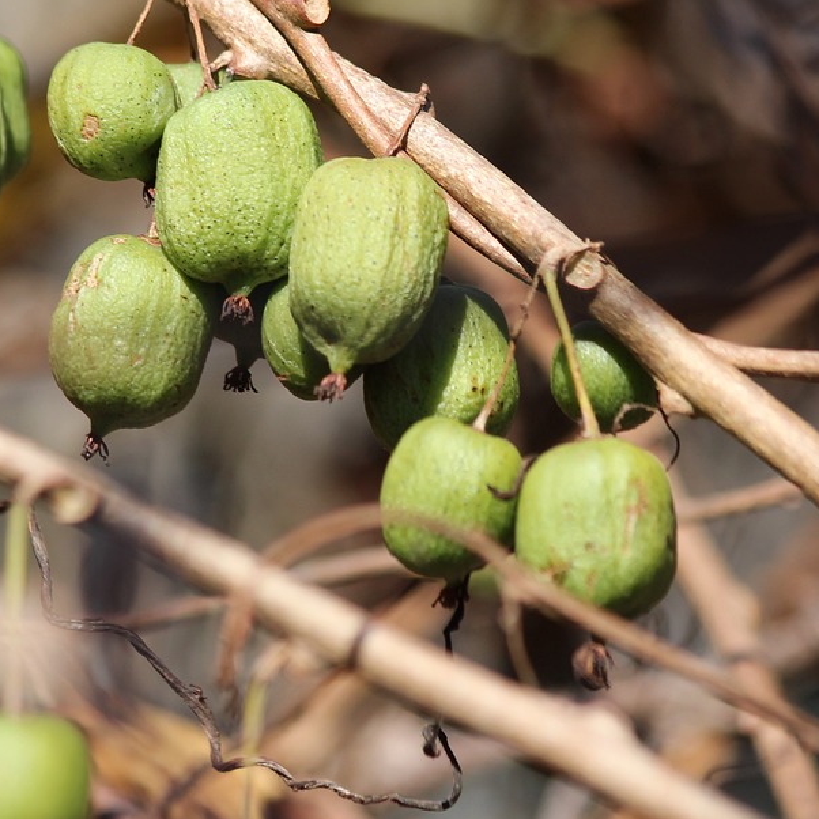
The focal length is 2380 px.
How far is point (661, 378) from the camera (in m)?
0.259
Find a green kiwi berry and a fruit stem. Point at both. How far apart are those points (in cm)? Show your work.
Green kiwi berry: at (365, 260), depth ≈ 24.4 cm
Fruit stem: at (15, 597), depth ≈ 26.8 cm
Gap in the image plane ≈ 5.4 cm
Depth gap = 26.8 - 24.4 = 2.4 cm
Straight-line distance = sqrt(gap in the image plane^2 + depth gap^2) = sqrt(5.4^2 + 2.4^2) = 5.9 cm
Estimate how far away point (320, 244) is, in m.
0.248
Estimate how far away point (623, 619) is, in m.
0.256
